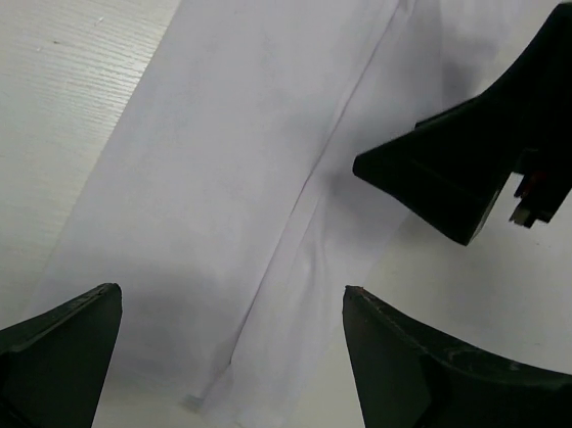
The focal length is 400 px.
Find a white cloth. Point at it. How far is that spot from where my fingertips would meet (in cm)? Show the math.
Where the fingertips would meet: at (229, 294), depth ≈ 14.9 cm
White cloth: at (223, 208), depth ≈ 27.9 cm
Forward = object depth - fingertip depth = 27.9 - 14.9 = 13.0 cm
Right of the fingertips ≈ -0.9 cm
Down from the fingertips ≈ -4.5 cm
Distance = √(forward² + right² + down²) = √(13.0² + (-0.9)² + (-4.5)²) = 13.8 cm
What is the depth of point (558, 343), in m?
0.38
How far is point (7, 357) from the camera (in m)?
0.08
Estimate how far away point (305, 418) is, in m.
0.32
